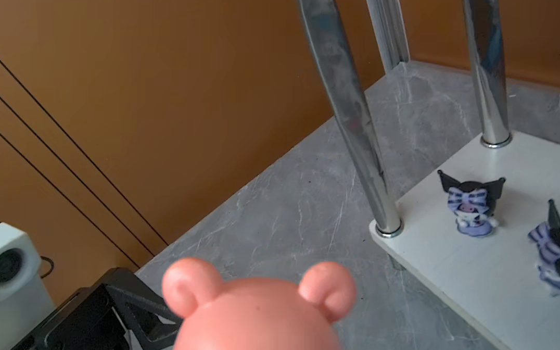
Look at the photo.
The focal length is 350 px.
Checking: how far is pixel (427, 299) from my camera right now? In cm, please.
Approx. 39 centimetres

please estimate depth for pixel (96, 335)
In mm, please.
Approx. 247 millimetres

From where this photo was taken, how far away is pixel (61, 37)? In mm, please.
Approx. 507 millimetres

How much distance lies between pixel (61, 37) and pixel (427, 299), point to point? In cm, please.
Approx. 59 centimetres

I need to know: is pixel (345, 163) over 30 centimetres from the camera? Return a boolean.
True

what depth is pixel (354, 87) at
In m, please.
Approx. 0.30 metres

